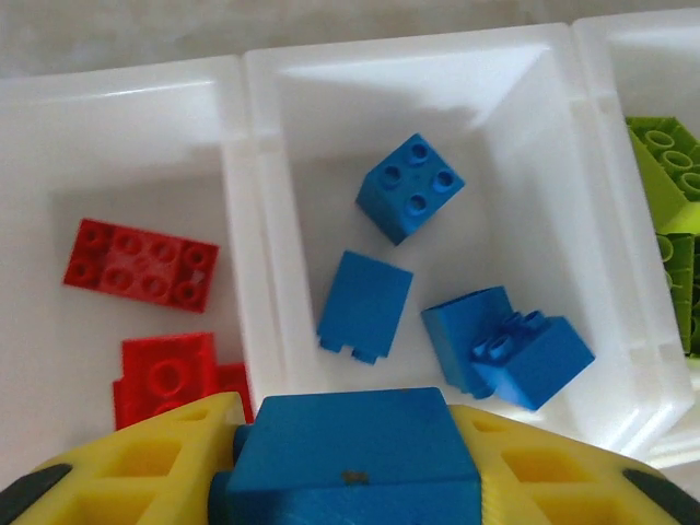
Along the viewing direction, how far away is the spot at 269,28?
It's roughly 0.236m from the lens.
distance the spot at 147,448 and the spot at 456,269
About 0.178m, straight-line.
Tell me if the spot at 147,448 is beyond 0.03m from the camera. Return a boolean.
True
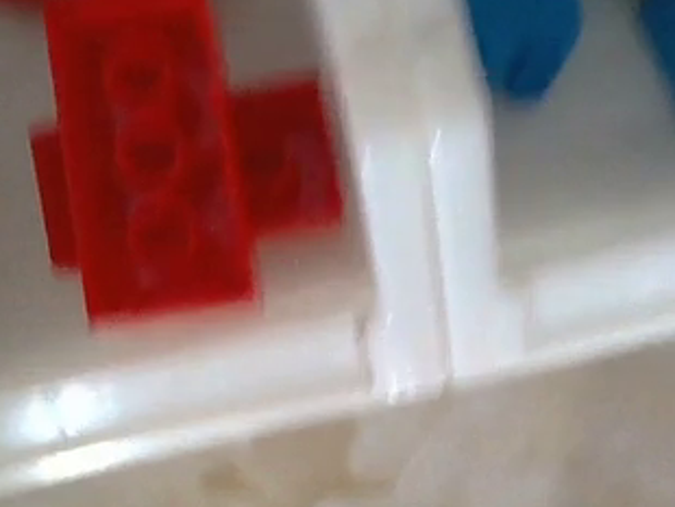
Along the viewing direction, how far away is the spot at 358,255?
It's roughly 0.199m from the lens.
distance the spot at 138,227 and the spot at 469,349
About 0.068m, straight-line.
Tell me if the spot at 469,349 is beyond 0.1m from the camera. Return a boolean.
True
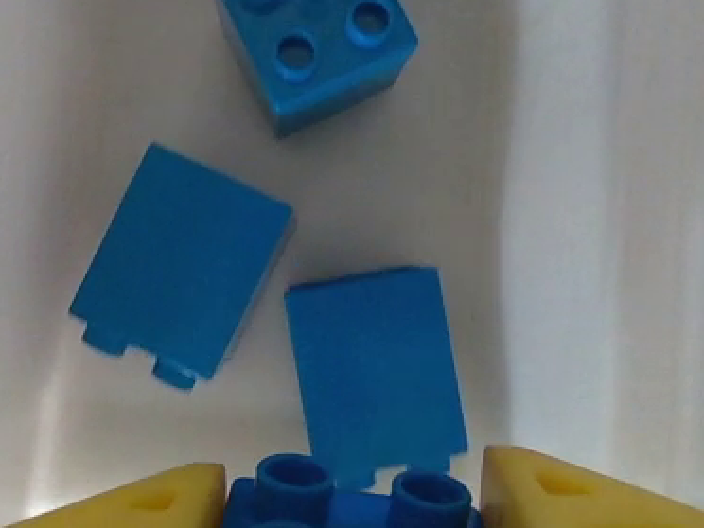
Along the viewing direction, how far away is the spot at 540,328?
It's roughly 0.140m from the lens.
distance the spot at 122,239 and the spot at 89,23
About 0.061m, straight-line.
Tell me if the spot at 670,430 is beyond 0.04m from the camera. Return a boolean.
True
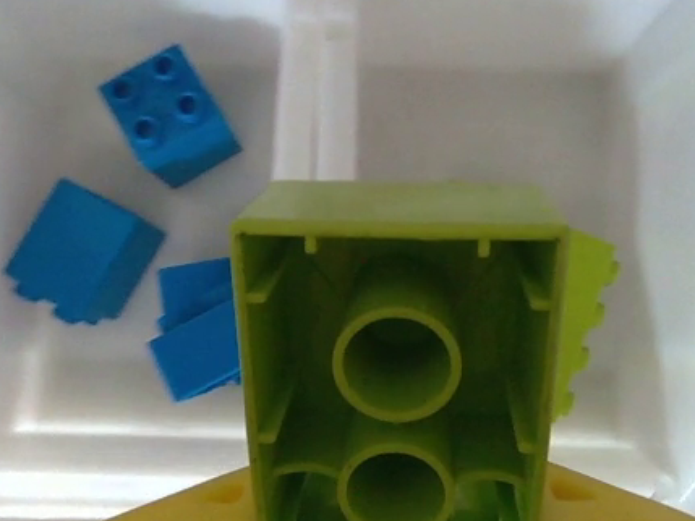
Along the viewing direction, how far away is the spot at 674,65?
It's roughly 0.196m from the lens.
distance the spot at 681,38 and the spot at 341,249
About 0.168m, straight-line.
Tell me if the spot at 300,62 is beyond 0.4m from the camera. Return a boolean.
False
